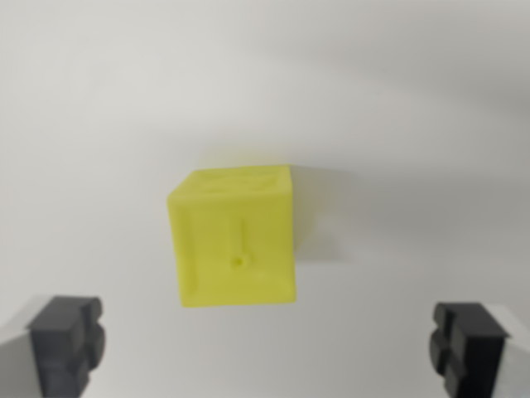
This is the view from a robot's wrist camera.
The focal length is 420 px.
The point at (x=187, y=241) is 4.8cm above the tabletop.
